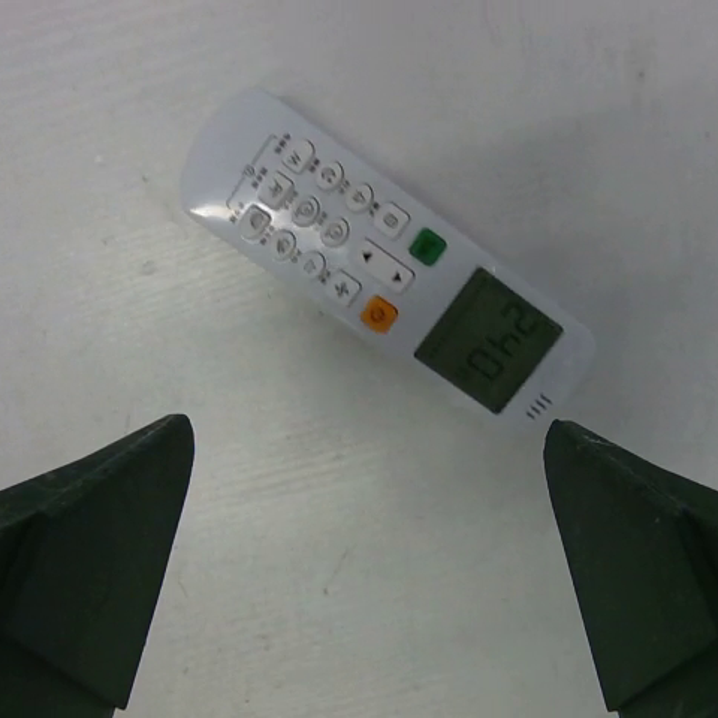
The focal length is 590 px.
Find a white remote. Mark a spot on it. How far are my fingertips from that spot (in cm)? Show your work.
Where the fingertips would meet: pixel (366, 431), depth ≈ 14.9 cm
White remote: pixel (269, 183), depth ≈ 18.0 cm
Forward = object depth - fingertip depth = 18.0 - 14.9 = 3.1 cm
Right of the fingertips ≈ -3.0 cm
Down from the fingertips ≈ -7.2 cm
Distance = √(forward² + right² + down²) = √(3.1² + (-3.0)² + (-7.2)²) = 8.4 cm
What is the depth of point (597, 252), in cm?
20.7
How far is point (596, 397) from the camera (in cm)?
21.8
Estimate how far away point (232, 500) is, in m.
0.227
